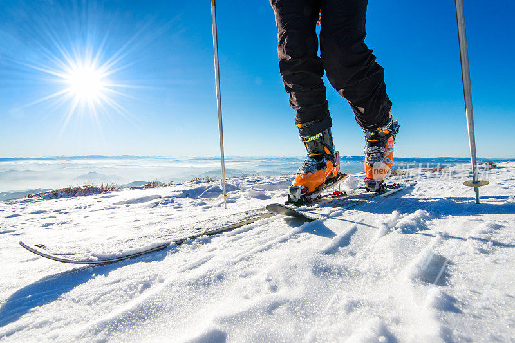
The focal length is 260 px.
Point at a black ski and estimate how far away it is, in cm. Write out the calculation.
Pixel: (150, 249)
Endpoints: (21, 245), (274, 214)
Size in pixels = sqrt((274 - 21)^2 + (245 - 214)^2) = 255 px
True size: about 82.0 cm
Distance from the camera = focal length * true size / size in pixels = 260 * 82.0 / 255 = 83.6 cm
